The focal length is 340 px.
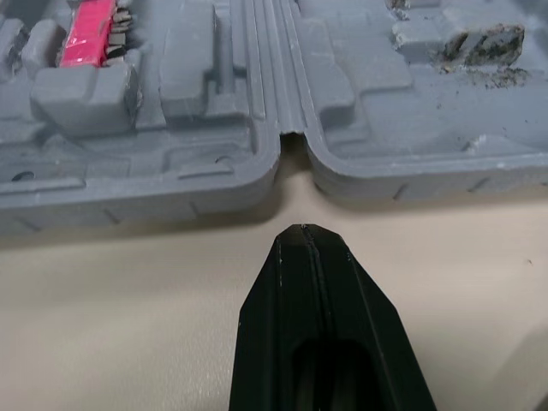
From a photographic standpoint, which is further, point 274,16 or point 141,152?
point 274,16

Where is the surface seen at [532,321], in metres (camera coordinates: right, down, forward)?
(0.072, 0.032, 0.091)

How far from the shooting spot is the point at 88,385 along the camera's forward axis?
0.08 metres

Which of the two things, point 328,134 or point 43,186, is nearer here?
point 43,186

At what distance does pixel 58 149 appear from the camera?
0.12 metres

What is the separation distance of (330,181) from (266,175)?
0.067 feet

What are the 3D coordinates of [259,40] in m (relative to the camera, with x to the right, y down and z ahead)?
(-0.006, -0.069, 0.136)

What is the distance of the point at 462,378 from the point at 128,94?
14.0 centimetres

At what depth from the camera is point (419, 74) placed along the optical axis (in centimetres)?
13.9

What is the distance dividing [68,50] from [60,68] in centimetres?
1.5

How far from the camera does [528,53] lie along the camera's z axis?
14.5 cm

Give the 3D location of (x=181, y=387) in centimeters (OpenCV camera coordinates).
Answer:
(-2.3, 4.5, 8.2)

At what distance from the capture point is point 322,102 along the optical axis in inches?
4.61

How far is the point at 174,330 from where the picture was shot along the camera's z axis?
89mm

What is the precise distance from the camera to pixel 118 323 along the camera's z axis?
9.0 cm

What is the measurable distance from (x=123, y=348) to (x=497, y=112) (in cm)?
15.3

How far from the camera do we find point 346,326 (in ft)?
0.19

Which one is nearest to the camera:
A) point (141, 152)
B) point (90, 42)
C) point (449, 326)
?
point (449, 326)

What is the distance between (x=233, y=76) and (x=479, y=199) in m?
0.10

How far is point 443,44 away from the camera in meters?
0.14

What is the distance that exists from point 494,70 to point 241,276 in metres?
0.14

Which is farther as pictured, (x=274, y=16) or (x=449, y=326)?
(x=274, y=16)

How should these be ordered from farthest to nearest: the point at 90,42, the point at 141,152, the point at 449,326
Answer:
the point at 90,42
the point at 141,152
the point at 449,326
